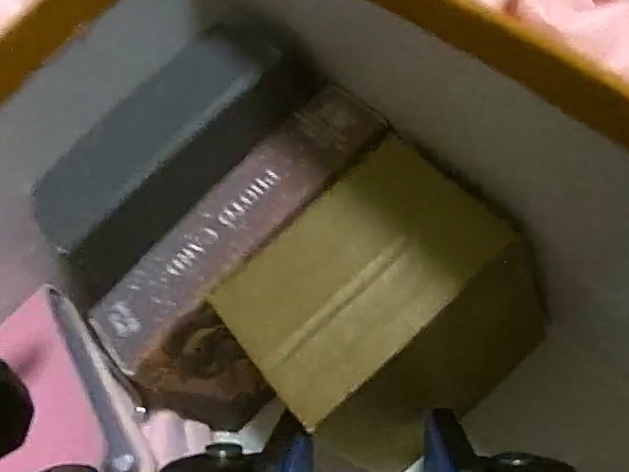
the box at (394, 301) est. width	5.9 centimetres
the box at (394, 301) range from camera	14.5 centimetres
